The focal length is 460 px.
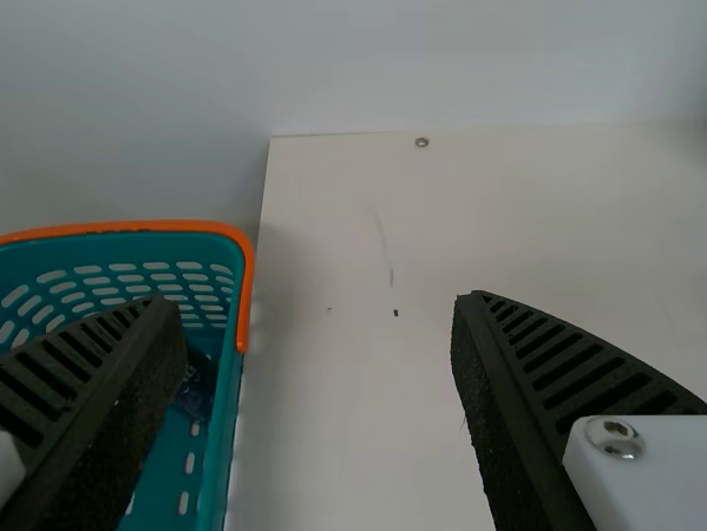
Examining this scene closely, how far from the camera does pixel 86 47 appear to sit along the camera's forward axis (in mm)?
423

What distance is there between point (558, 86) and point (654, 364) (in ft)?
0.919

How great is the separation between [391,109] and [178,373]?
1.395 ft

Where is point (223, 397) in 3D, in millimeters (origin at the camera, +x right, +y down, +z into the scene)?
(-85, 86, 298)

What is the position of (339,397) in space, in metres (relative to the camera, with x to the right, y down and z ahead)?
(-0.011, 0.104, 0.363)

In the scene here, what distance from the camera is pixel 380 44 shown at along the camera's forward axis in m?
0.427

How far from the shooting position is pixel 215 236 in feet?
1.293

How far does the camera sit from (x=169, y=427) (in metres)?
0.490

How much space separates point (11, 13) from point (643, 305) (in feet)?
1.979

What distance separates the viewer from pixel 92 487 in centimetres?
7.4

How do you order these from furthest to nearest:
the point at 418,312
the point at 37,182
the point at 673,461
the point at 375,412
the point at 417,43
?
the point at 37,182, the point at 417,43, the point at 418,312, the point at 375,412, the point at 673,461

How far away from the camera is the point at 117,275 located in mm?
451

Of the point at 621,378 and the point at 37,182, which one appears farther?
the point at 37,182

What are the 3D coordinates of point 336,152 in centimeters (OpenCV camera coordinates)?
(-1.8, -12.2, 49.8)

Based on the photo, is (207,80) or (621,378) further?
(207,80)

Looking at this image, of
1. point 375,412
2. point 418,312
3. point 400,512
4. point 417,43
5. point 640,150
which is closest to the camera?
point 400,512

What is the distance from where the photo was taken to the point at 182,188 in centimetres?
57.8

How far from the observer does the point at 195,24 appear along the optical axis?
40.8cm

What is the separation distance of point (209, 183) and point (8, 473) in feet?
1.782

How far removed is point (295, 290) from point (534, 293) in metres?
0.209

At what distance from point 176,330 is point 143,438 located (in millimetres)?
27

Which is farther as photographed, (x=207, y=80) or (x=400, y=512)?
(x=207, y=80)

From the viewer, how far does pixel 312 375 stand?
373 millimetres
